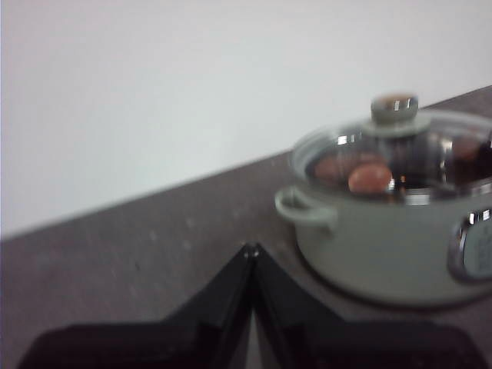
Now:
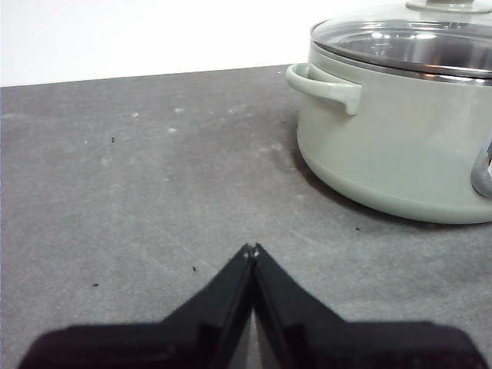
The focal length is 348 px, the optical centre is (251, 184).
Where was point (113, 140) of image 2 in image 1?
[137, 267]
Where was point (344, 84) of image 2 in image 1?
[323, 211]
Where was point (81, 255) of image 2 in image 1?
out of view
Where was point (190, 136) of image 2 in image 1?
[204, 250]
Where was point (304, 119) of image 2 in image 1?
[299, 230]
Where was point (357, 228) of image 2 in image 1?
hidden
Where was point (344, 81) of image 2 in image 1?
[323, 206]
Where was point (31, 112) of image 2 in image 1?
[62, 250]
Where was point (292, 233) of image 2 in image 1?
hidden
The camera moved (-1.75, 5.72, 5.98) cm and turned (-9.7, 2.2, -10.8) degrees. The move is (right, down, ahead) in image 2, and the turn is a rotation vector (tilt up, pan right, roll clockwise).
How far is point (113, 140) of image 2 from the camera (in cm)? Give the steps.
Match in image 1: (137, 267)
Lens distortion: small
Corrected for the turn = (137, 267) rotated by (9.7, -2.2, 10.8) degrees = (117, 184)
Parallax in y = 184 - 140 = 44 px
Pixels from centre = 184 - 184 = 0 px
Depth = (focal length * move down - pixels from centre * move ahead) / parallax = (348 * 5.72 - 0 * 5.98) / 44 = (1990.56 - 0) / 44 = 1990.56 / 44 = 45.2 cm
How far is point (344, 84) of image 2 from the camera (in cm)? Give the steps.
Match in image 1: (323, 211)
Lens distortion: small
Corrected for the turn = (323, 211) rotated by (9.7, -2.2, 10.8) degrees = (308, 164)
Parallax in y = 164 - 84 = 80 px
Pixels from centre = 164 - 184 = -20 px
Depth = (focal length * move down - pixels from centre * move ahead) / parallax = (348 * 5.72 - (-20) * 5.98) / 80 = (1990.56 - (-119.6)) / 80 = 2110.16 / 80 = 26.4 cm
